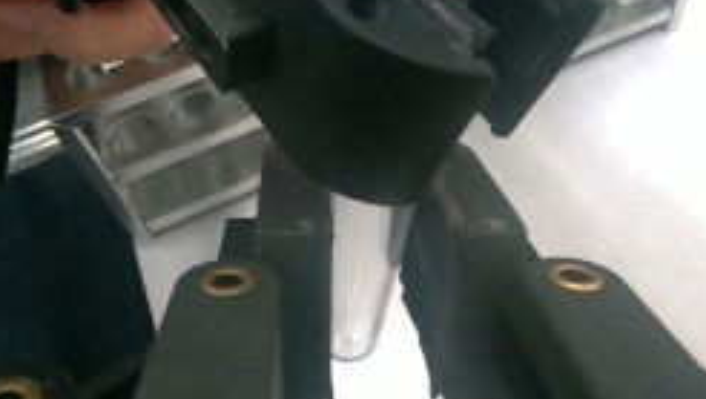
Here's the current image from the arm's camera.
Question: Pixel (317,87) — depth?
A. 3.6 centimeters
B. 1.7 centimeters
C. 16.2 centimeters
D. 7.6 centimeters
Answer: D

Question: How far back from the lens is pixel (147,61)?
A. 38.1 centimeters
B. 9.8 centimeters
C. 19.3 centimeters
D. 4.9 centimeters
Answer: C

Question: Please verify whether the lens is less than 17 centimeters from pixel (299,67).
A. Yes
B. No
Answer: A

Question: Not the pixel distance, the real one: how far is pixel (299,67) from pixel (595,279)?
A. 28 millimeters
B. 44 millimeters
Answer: B

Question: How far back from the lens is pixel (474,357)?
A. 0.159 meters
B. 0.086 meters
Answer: B

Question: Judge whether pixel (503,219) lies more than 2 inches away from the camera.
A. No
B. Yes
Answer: B

